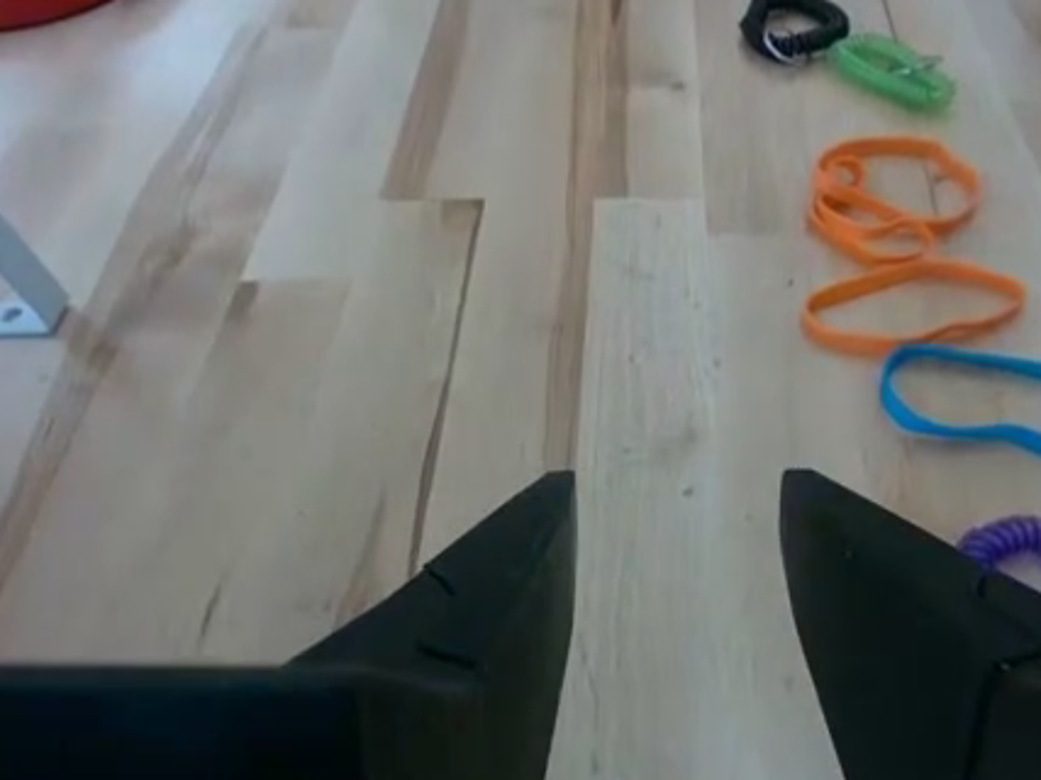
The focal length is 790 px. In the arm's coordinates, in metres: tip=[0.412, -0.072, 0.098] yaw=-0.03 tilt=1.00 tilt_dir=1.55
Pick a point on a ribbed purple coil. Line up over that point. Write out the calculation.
Ribbed purple coil: at (1025, 535)
Going straight down, the gripper lands at: (666, 708)
Offset right in the image ≈ 0.100 m
Offset up in the image ≈ 0.042 m
Image right, in the arm's axes = (cos(yaw), sin(yaw)) = (cos(-0.03), sin(-0.03)) = (1.000, -0.030)
Image up, in the arm's axes = (-sin(yaw), cos(yaw)) = (0.030, 1.000)
Move = offset right · image right + offset up · image up = 0.100 · (1.000, -0.030) + 0.042 · (0.030, 1.000) = (0.101, 0.039) m
New position = tip + move = (0.412, -0.072) + (0.101, 0.039) = (0.513, -0.033) m
Length of the move = √(0.101² + 0.039²) = 0.108 m
Already lined up (within 0.02 m)? 0.108 ≥ 0.02, so no
